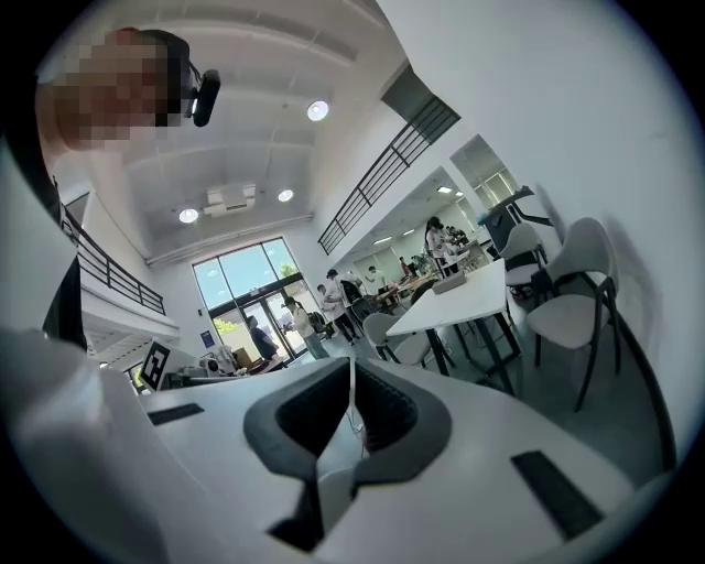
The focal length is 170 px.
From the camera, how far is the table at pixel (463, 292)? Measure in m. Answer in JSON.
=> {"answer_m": 0.86}
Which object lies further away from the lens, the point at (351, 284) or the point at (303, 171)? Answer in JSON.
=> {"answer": "point at (303, 171)"}
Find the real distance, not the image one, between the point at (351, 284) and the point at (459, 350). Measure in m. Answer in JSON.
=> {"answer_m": 1.86}
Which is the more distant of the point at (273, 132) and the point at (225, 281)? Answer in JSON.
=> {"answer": "point at (225, 281)"}
